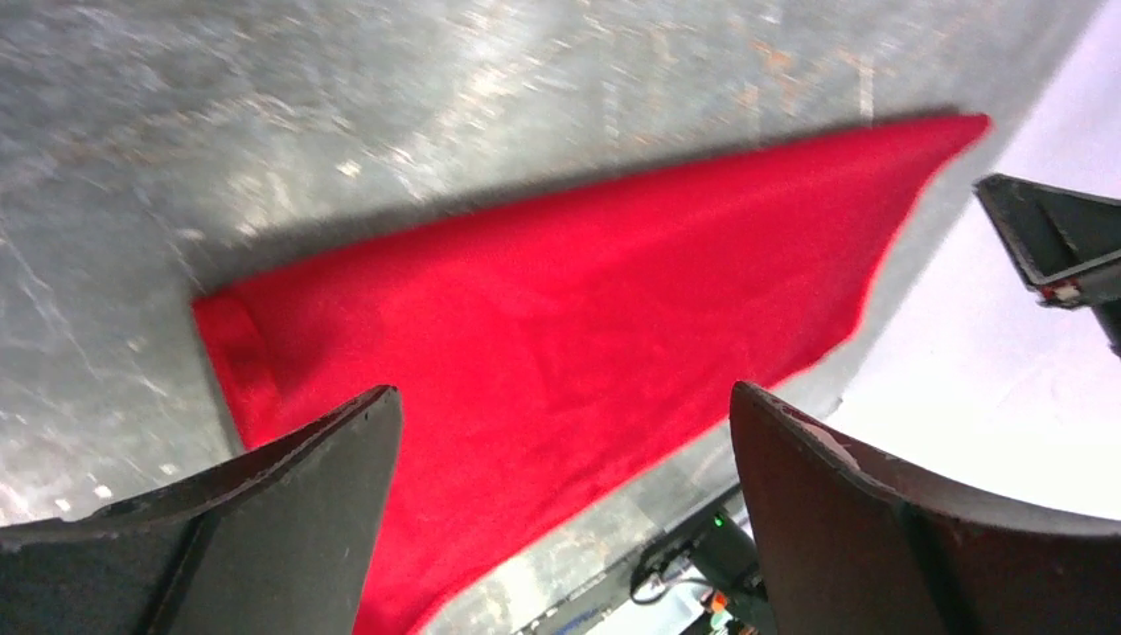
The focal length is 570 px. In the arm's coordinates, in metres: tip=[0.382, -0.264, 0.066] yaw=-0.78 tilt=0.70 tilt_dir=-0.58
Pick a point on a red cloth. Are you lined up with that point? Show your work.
Red cloth: pixel (566, 316)
Where the gripper would land if lowered straight down: (467, 302)
Error right in the image ≈ 0.041 m
Error up in the image ≈ -0.031 m
Image right, in the arm's axes = (cos(yaw), sin(yaw)) = (cos(-0.78), sin(-0.78)) = (0.711, -0.703)
Image up, in the arm's axes = (-sin(yaw), cos(yaw)) = (0.703, 0.711)
Move = error right × image right + error up × image up = 0.041 × (0.711, -0.703) + (-0.031) × (0.703, 0.711) = (0.007, -0.051) m
New position = tip + move = (0.382, -0.264) + (0.007, -0.051) = (0.389, -0.315) m
Distance to move = √(0.007² + (-0.051)²) = 0.051 m
Lined up (within 0.02 m)? 0.051 ≥ 0.02, so no
